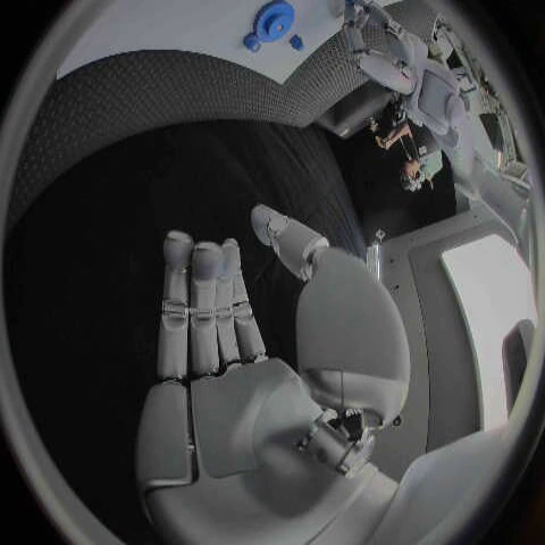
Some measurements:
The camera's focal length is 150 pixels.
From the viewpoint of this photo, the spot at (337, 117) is one hundred three centimetres away.
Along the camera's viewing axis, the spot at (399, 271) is two hundred twenty-four centimetres out.
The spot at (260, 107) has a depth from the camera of thirty-one centimetres.
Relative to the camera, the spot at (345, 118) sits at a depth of one hundred centimetres.
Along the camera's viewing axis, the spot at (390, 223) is two hundred eighty-three centimetres out.
